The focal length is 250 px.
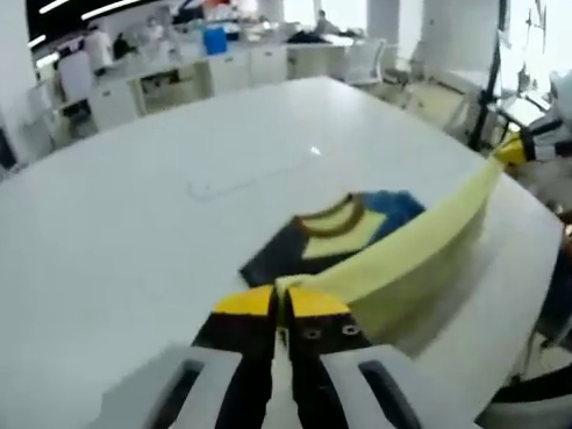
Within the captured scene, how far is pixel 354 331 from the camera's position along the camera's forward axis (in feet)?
0.259

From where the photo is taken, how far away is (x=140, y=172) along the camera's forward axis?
0.532 m

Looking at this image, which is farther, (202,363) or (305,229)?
(305,229)

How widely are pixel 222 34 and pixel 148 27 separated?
4.244 meters

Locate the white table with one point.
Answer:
(107,224)

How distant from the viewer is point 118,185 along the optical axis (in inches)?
19.59

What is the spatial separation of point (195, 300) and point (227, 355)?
28.0 centimetres

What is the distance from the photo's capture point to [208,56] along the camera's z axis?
1.828m

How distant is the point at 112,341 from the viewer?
251 mm

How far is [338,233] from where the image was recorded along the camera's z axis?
1.282ft

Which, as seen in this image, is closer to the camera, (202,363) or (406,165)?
(202,363)

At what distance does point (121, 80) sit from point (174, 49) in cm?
59.4

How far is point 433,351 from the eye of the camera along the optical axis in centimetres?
24.1

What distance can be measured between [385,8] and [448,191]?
4.597 metres

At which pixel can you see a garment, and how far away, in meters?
[344, 230], 0.393 meters

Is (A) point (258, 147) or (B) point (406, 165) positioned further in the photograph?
(A) point (258, 147)

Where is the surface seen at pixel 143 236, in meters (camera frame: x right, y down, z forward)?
(-0.254, 0.046, 0.391)

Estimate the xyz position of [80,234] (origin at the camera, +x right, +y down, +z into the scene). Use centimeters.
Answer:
(-42.6, 5.8, 38.5)

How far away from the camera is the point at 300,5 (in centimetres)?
446.8
